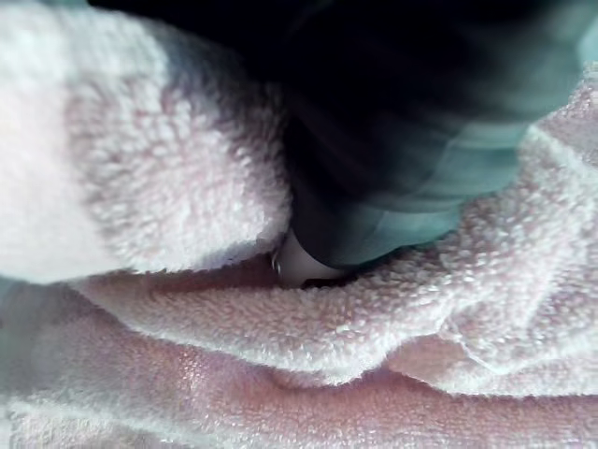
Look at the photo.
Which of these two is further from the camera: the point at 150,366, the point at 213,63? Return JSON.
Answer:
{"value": "point at 150,366"}
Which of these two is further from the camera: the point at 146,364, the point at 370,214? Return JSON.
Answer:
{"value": "point at 146,364"}
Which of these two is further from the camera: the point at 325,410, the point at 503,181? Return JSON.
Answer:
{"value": "point at 325,410"}
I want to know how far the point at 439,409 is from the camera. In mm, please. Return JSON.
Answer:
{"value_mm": 91}
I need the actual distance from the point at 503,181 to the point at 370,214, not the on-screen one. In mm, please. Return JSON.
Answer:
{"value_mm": 32}
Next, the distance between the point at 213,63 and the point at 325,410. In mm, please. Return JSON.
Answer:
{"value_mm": 104}
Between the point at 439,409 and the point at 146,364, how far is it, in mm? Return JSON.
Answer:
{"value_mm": 97}
